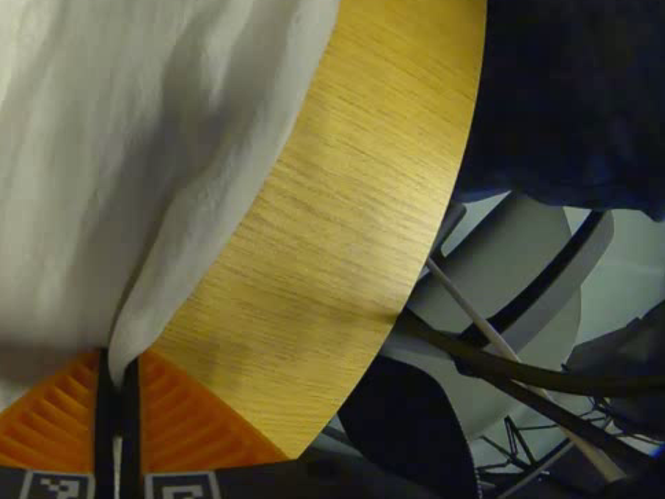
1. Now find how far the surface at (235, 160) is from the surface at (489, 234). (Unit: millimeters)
497
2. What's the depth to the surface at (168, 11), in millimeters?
105
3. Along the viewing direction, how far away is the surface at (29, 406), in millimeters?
88
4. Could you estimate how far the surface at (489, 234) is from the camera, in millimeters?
557
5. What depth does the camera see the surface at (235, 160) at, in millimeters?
122
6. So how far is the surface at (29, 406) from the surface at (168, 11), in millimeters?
133
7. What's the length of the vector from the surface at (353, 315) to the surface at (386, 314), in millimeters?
14
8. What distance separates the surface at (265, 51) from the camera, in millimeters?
119
